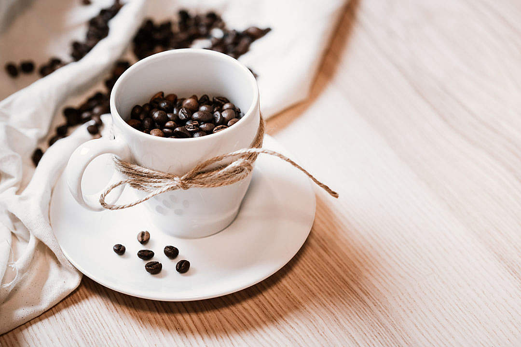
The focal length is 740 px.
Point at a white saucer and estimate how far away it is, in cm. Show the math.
Pixel: (208, 256)
Edges: (62, 248), (312, 223)
Size in pixels = √((312 − 62)² + (248 − 223)²) = 251 px
Actual size ≈ 13.1 cm
Depth = focal length × actual size ÷ size in pixels = 740 × 13.1 ÷ 251 = 38.6 cm
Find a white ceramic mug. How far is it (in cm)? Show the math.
Pixel: (176, 151)
Edges: (151, 221), (204, 50)
Size in pixels = √((204 − 151)² + (221 − 50)²) = 179 px
Actual size ≈ 9.0 cm
Depth = focal length × actual size ÷ size in pixels = 740 × 9.0 ÷ 179 = 37.2 cm
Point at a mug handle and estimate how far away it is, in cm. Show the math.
Pixel: (84, 162)
Edges: (77, 202), (108, 140)
Size in pixels = √((108 − 77)² + (202 − 140)²) = 69 px
Actual size ≈ 3.3 cm
Depth = focal length × actual size ÷ size in pixels = 740 × 3.3 ÷ 69 = 35.4 cm
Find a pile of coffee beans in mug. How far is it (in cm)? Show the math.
Pixel: (184, 115)
Edges: (129, 117), (243, 114)
Size in pixels = √((243 − 129)² + (117 − 114)²) = 114 px
Actual size ≈ 5.9 cm
Depth = focal length × actual size ÷ size in pixels = 740 × 5.9 ÷ 114 = 38.3 cm
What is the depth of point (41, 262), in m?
0.389
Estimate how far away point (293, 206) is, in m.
0.397
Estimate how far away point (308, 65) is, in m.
0.495
